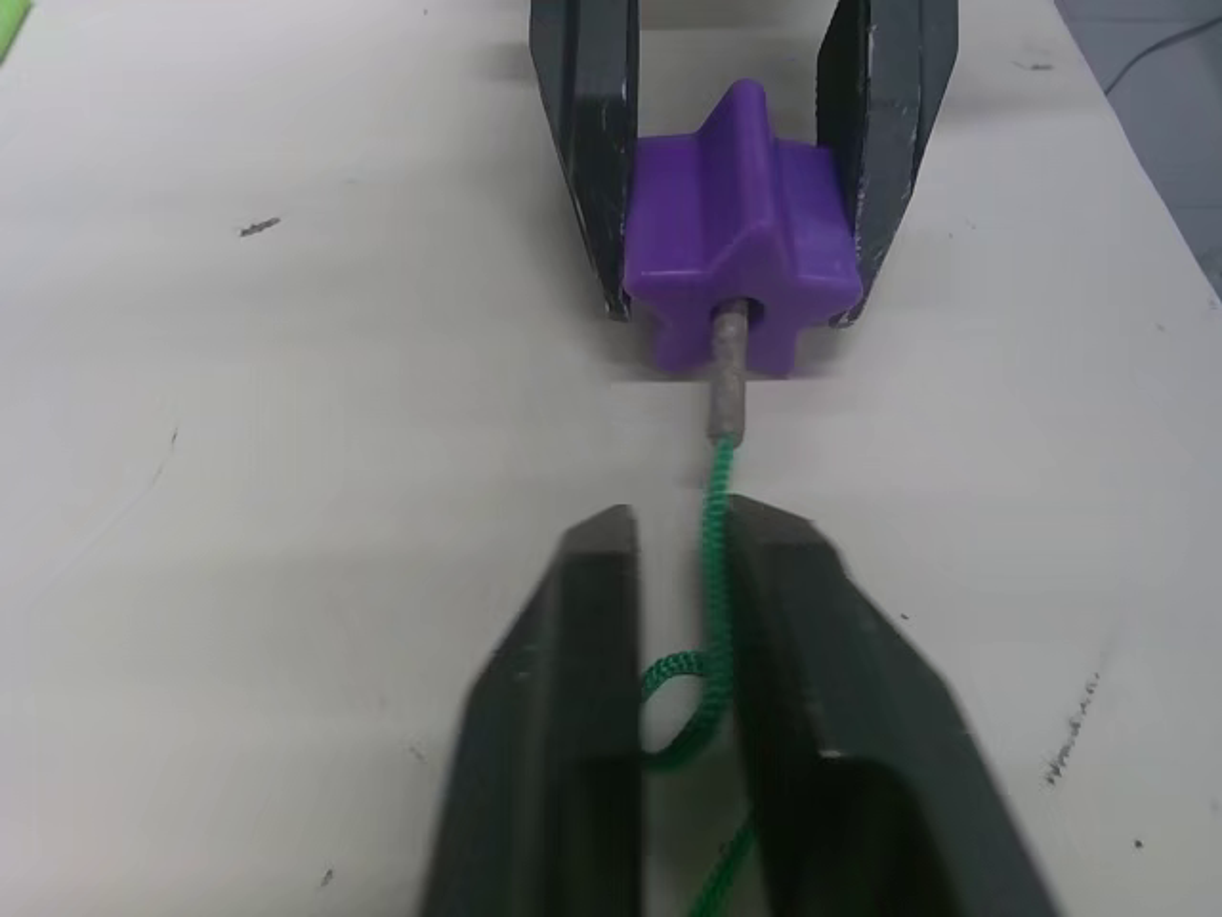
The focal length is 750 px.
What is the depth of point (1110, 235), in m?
0.125
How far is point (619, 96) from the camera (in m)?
0.103
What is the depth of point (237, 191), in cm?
14.0
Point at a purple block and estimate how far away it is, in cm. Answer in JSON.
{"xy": [736, 214], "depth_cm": 9.4}
